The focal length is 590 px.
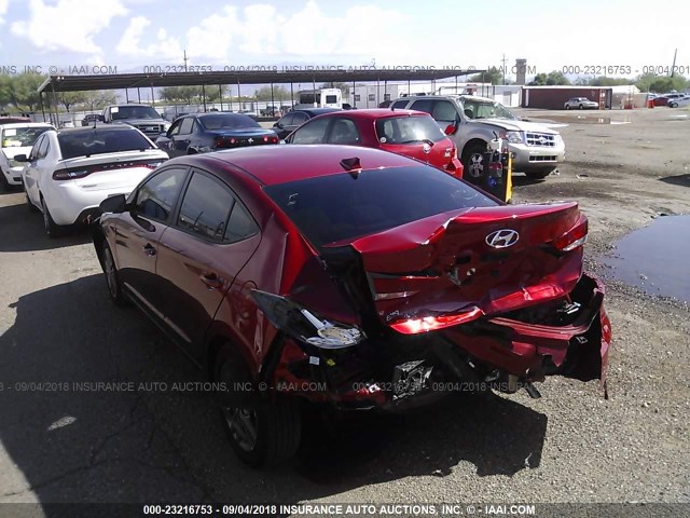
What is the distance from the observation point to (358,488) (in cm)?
309

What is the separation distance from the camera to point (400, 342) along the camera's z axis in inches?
112

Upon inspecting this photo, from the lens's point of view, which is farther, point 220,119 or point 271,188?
point 220,119

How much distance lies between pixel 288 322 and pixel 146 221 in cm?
231

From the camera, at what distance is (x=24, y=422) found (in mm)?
3834

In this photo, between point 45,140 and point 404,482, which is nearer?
point 404,482

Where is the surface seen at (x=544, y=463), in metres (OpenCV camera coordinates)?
(1.11, 1.14, 3.25)

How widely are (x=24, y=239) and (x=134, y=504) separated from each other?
25.1 ft

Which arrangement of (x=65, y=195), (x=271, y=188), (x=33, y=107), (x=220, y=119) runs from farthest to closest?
(x=33, y=107), (x=220, y=119), (x=65, y=195), (x=271, y=188)

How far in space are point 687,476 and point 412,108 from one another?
12731mm

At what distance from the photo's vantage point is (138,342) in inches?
196

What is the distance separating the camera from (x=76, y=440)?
3.61m

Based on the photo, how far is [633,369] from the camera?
426cm

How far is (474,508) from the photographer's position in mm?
2912

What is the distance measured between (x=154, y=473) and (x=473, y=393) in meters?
1.83

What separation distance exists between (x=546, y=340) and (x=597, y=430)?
965mm

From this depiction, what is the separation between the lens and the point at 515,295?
3.05 metres

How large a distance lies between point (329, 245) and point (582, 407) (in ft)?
6.70

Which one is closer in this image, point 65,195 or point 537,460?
point 537,460

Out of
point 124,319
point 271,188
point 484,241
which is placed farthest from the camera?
point 124,319

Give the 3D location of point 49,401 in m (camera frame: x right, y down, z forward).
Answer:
(-2.07, 1.00, 4.09)

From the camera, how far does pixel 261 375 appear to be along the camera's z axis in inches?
116

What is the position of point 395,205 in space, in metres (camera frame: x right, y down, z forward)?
(0.32, -0.34, 3.68)
